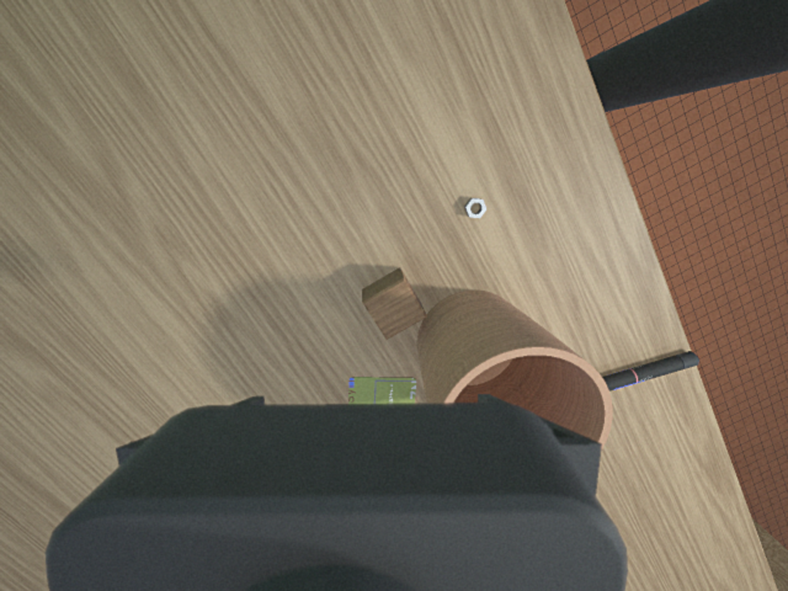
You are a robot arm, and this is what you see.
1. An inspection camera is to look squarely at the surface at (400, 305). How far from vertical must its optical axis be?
0°
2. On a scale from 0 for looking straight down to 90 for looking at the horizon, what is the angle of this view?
18°
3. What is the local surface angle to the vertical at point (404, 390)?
90°
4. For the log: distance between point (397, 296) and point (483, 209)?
8.6 centimeters
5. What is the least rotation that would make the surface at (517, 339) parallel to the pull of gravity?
1°
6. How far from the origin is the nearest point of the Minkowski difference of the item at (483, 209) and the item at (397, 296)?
6.0 centimeters
